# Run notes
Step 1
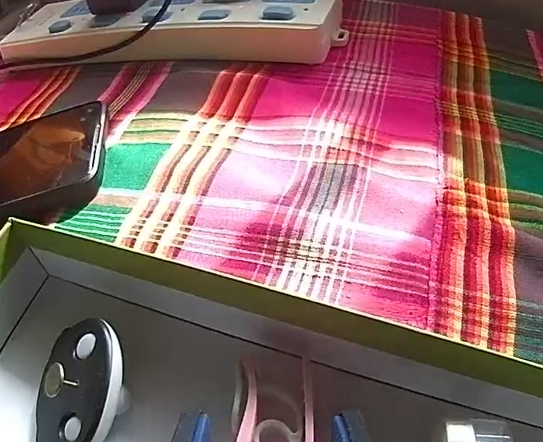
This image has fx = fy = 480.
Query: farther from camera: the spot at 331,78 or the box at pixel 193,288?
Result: the spot at 331,78
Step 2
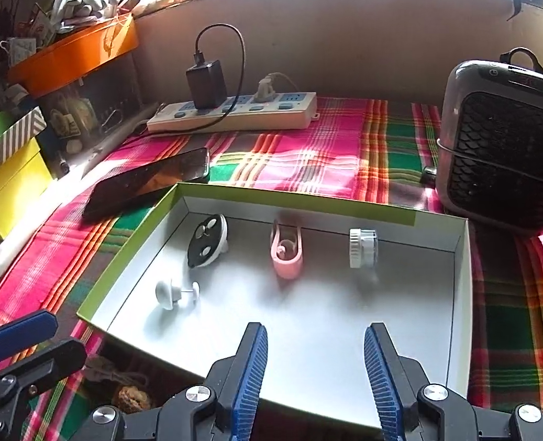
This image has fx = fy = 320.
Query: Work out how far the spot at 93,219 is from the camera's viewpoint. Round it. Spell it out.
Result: thirteen inches
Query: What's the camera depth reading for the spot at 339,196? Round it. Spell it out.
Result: eleven inches
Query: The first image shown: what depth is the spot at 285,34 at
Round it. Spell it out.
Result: ten inches
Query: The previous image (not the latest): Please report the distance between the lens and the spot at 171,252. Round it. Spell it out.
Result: seven inches
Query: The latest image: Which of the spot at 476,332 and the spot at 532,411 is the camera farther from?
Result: the spot at 476,332
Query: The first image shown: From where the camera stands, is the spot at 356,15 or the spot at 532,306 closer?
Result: the spot at 532,306
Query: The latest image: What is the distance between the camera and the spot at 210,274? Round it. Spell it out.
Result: nine inches
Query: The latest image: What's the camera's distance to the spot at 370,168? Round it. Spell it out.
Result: twelve inches
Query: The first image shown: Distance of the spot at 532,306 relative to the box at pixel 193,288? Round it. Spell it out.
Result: five inches
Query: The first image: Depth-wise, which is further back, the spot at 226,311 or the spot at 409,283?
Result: the spot at 409,283
